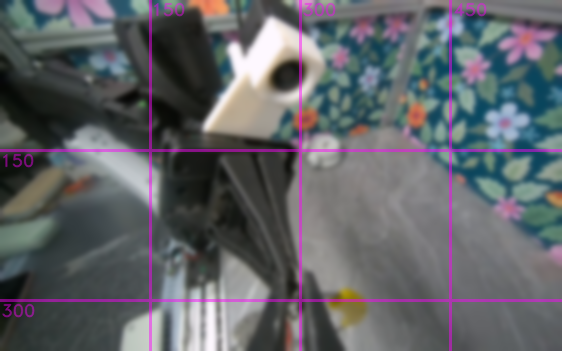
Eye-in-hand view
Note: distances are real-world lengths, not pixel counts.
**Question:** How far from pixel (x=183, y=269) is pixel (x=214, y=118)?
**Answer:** About 441 mm

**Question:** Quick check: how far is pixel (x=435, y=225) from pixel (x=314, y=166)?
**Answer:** About 365 mm

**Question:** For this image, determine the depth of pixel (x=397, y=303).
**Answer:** About 394 mm

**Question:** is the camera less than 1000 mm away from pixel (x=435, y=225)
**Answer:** Yes

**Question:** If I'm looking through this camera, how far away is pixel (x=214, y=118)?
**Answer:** About 140 mm

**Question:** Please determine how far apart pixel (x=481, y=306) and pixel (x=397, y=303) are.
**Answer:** About 161 mm

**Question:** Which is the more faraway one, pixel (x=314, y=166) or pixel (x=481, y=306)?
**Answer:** Pixel (x=314, y=166)

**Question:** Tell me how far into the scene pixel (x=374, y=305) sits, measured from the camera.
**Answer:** About 393 mm

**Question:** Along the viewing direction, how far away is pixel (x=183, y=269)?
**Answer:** About 447 mm

